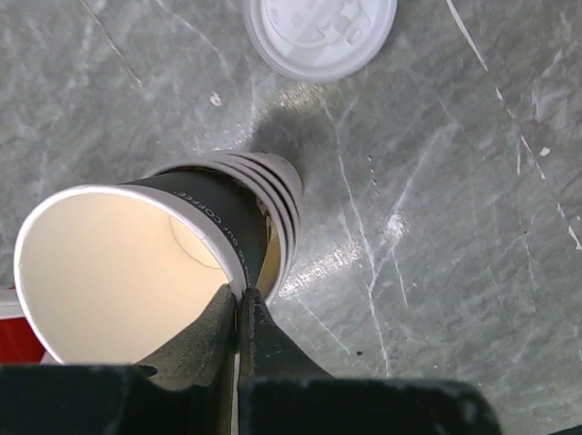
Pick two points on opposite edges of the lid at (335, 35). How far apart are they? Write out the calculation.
Actual span ≈ 8.9 cm
Endpoints: (249, 35), (387, 35)
Apparent span = 387 − 249 = 138 px
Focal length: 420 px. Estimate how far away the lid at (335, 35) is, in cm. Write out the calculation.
Distance from the camera = focal length × actual span ÷ apparent span = 420 × 8.9 ÷ 138 = 27.1 cm
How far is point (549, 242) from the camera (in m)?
0.332
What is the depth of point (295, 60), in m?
0.278
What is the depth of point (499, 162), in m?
0.318
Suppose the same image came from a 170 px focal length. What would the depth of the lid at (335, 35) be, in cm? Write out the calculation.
Distance from the camera = focal length × actual span ÷ apparent span = 170 × 8.9 ÷ 138 = 11.0 cm
